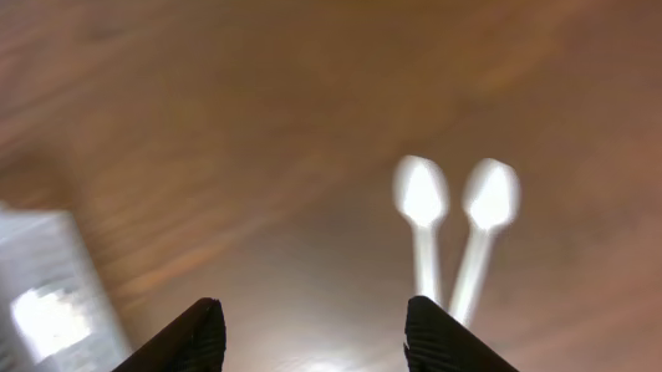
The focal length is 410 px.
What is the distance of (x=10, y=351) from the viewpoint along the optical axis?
38.5 centimetres

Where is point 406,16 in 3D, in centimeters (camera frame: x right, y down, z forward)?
(7.1, -16.1, 38.5)

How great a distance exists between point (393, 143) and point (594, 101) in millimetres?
188

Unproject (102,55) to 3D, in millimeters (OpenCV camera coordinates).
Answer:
(-229, -131, 388)

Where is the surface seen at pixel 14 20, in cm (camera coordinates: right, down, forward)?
(-32.3, -16.9, 38.8)

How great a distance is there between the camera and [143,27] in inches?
15.24

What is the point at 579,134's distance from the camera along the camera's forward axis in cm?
38.5

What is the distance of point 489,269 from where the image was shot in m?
0.39

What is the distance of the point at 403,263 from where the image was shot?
390 mm

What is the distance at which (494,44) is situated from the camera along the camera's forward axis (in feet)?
1.26

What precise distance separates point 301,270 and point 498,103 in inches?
9.59

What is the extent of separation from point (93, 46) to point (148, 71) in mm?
63

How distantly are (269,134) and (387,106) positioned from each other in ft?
0.38

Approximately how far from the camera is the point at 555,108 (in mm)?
385

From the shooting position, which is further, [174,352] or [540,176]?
[540,176]

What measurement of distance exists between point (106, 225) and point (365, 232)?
0.26m

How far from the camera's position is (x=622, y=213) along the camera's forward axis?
386mm

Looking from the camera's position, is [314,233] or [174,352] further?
[314,233]

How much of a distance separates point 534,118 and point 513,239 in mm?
114

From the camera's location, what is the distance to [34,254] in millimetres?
388
